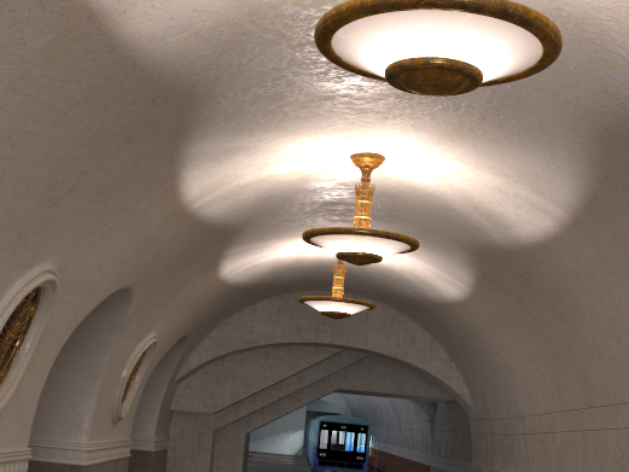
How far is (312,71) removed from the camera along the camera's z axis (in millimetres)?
7080

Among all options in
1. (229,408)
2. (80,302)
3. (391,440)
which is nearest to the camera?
(80,302)

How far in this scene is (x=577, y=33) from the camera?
5.91 m

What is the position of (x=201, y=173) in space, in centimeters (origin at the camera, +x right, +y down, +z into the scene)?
(-93, -51, 875)

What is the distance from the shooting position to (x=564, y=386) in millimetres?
12267

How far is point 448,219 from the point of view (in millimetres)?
11017

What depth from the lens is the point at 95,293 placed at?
31.5 feet

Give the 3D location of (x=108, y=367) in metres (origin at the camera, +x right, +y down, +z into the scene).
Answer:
(-2.33, 1.49, 11.95)

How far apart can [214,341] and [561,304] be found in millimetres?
8905

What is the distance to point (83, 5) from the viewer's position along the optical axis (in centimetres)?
494

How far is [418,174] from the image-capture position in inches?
383

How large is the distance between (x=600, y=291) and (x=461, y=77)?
565 centimetres

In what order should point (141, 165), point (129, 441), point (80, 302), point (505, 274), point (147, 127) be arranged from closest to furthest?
point (147, 127) → point (141, 165) → point (80, 302) → point (505, 274) → point (129, 441)

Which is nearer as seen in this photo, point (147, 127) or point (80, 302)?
point (147, 127)

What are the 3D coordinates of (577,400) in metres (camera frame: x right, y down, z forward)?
(2.91, 1.82, 11.88)

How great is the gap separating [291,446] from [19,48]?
171 feet

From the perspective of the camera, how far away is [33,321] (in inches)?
320

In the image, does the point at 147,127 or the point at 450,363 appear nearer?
the point at 147,127

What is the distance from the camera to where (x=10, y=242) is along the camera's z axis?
6709mm

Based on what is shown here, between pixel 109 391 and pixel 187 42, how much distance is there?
292 inches

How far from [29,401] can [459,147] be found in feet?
13.6

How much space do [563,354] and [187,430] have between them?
9.88 m

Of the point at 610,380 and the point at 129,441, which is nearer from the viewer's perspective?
the point at 610,380
